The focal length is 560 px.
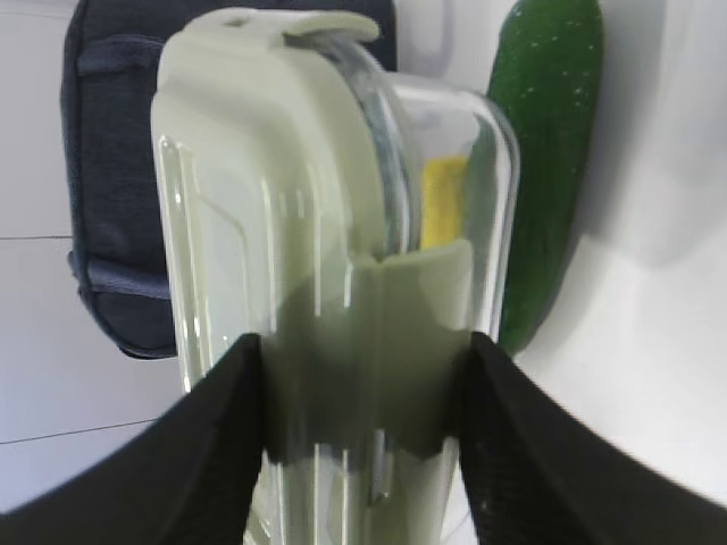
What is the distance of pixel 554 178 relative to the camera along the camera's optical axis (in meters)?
0.217

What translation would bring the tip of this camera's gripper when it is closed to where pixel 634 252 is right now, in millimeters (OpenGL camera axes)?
(102, 25, -90)

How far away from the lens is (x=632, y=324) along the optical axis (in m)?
0.213

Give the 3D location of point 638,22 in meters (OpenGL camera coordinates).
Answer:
(0.099, 0.083, -0.204)

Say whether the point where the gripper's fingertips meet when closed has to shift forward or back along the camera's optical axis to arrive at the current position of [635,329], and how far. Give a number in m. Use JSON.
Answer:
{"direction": "forward", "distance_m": 0.091}

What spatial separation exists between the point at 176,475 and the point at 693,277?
0.596 ft

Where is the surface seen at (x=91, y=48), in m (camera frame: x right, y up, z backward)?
(-0.134, 0.099, -0.274)

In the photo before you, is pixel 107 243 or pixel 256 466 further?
pixel 107 243

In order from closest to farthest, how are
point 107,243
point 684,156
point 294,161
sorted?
point 294,161
point 684,156
point 107,243

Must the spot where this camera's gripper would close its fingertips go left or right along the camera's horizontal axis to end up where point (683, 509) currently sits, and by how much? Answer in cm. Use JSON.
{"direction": "right", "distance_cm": 3.6}

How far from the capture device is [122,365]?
1062mm

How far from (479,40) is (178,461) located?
0.270 meters

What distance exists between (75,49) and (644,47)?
0.836 ft

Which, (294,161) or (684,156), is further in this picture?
(684,156)

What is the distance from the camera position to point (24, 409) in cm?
99.4

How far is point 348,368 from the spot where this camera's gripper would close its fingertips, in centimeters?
3.0

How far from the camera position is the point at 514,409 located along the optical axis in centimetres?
8.6

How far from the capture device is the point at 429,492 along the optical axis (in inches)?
4.22

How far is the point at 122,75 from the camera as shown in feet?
0.905

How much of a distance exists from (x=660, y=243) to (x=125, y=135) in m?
0.244

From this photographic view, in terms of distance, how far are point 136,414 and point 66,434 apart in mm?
123

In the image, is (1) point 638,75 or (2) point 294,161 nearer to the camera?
(2) point 294,161

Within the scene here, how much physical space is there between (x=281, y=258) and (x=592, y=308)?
0.574ft

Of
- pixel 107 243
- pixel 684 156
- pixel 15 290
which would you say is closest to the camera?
pixel 684 156

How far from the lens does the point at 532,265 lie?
221 millimetres

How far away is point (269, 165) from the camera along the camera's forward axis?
0.094 metres

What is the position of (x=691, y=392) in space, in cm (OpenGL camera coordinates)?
(11.1, -4.8, -19.2)
